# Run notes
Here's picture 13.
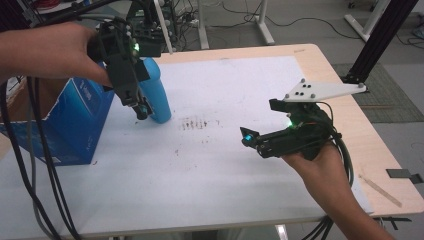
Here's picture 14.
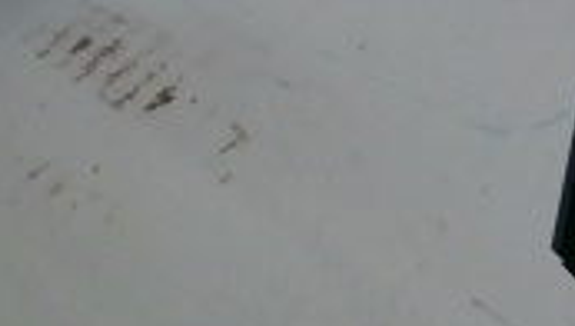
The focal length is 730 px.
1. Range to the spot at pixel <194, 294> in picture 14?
Around 22.0 cm
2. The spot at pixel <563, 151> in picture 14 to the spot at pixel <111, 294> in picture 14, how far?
Around 16.3 cm
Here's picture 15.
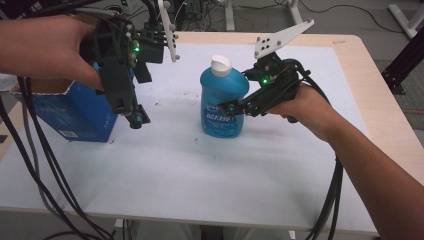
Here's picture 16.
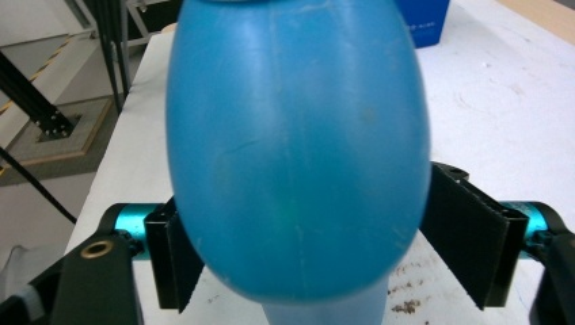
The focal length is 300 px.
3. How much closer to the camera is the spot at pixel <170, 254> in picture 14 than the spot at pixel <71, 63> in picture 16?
178.8 cm
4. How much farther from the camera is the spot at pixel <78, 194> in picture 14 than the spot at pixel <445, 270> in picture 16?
5.8 cm
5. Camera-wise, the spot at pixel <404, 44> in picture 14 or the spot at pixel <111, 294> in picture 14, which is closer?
The spot at pixel <111, 294> in picture 14
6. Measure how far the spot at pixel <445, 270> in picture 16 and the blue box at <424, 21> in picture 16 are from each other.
Around 26.7 cm
